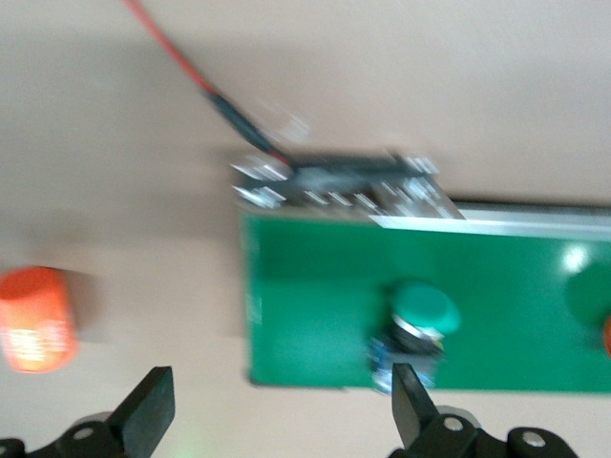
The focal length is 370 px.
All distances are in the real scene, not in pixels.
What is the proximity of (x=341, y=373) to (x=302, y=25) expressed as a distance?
241 millimetres

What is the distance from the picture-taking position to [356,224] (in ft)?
0.713

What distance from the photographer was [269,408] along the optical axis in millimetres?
413

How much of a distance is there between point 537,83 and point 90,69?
292mm

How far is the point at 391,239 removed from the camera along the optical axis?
222 millimetres

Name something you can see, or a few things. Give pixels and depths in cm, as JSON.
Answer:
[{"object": "green-capped button", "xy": [420, 320], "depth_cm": 23.1}]

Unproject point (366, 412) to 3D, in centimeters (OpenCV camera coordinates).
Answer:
(6.5, 20.4, 41.8)

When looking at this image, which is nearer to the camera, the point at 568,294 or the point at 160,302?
the point at 568,294

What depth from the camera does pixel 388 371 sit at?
0.260 meters

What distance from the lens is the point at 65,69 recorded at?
0.774 ft

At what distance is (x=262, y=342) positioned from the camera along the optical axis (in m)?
0.266

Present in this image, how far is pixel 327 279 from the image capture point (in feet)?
0.778

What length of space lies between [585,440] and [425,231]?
17.16 inches

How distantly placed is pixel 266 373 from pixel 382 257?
131mm

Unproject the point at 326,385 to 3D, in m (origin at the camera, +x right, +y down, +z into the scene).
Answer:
(0.014, 0.117, 0.285)

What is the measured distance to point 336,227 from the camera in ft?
0.715

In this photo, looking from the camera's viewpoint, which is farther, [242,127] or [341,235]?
[242,127]

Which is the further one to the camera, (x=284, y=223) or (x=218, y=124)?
(x=218, y=124)
